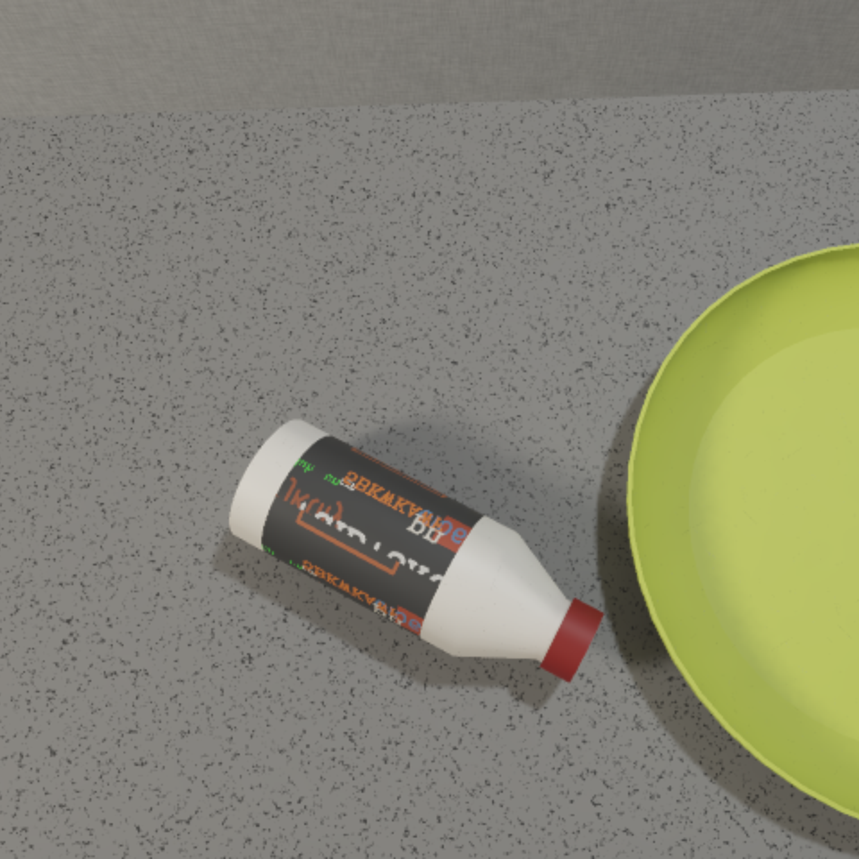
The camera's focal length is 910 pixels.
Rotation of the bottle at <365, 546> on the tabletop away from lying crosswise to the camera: 30 deg
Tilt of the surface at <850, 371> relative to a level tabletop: 0 deg
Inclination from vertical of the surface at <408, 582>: 61 deg
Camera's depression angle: 70 deg
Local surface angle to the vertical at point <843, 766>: 63 deg
